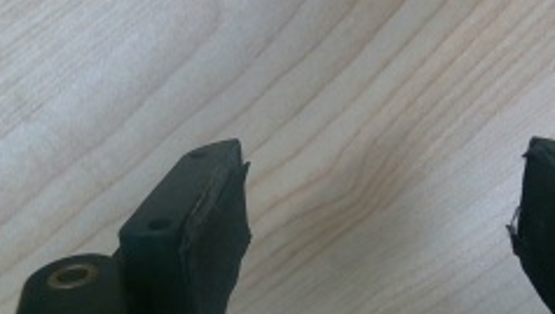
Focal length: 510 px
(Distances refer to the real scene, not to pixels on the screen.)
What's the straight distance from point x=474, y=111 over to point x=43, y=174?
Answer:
around 12.9 cm
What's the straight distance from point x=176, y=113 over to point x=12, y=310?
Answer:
around 7.6 cm
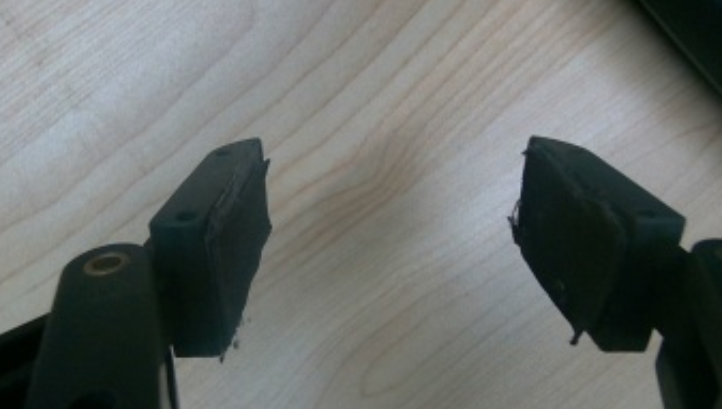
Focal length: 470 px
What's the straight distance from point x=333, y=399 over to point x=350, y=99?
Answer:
around 9.9 cm
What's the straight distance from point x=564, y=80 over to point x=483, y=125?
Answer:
around 3.1 cm
